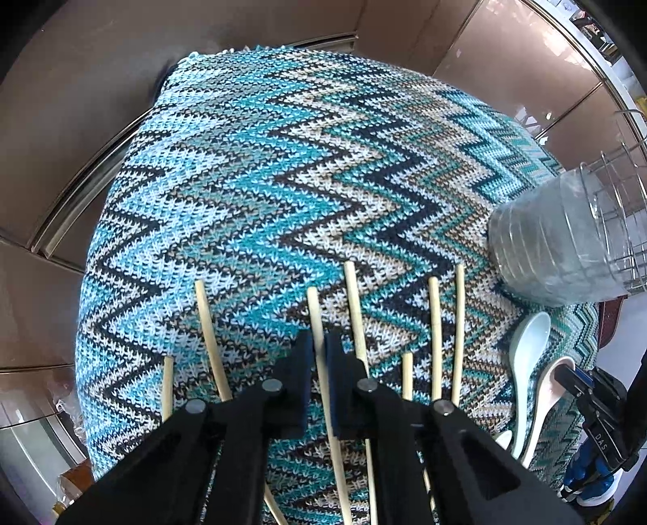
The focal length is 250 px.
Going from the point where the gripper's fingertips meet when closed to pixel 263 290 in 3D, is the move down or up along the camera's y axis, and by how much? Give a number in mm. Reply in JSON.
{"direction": "up", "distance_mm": 25}

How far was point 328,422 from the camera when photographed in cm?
11.4

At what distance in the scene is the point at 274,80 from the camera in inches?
6.18

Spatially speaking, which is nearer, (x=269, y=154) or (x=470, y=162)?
(x=269, y=154)

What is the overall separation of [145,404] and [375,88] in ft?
0.938

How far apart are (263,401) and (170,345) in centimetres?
7.4

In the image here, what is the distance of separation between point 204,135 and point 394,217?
138 mm

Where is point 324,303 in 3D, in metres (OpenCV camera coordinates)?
(0.002, 0.016, 0.128)

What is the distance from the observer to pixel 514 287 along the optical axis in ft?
0.463

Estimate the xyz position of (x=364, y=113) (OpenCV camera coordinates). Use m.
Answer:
(0.034, -0.122, 0.160)

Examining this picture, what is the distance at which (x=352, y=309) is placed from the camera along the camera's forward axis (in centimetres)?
12.7

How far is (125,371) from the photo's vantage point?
10.0cm

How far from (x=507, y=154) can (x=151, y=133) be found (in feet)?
1.091

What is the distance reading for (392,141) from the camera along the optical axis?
15.8 centimetres

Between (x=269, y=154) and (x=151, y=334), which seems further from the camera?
(x=269, y=154)

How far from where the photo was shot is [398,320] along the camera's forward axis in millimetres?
132

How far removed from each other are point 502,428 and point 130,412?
10.35 inches

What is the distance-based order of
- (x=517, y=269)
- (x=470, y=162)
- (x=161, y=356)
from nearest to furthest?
(x=161, y=356) → (x=517, y=269) → (x=470, y=162)

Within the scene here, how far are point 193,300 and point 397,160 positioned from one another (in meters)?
0.156

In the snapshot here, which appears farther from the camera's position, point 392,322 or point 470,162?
point 470,162

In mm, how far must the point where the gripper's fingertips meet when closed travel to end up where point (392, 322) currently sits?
41

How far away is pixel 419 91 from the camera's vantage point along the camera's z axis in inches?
7.01

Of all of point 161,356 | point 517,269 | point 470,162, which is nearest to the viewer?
point 161,356

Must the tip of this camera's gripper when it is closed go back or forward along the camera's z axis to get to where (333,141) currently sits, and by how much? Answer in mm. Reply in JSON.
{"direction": "forward", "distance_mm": 19}

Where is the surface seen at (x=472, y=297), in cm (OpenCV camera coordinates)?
(10.2, 1.7, 14.3)

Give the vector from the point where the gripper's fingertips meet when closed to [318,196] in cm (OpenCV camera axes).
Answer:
(-0.1, -7.8, 0.9)

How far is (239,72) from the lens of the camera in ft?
0.507
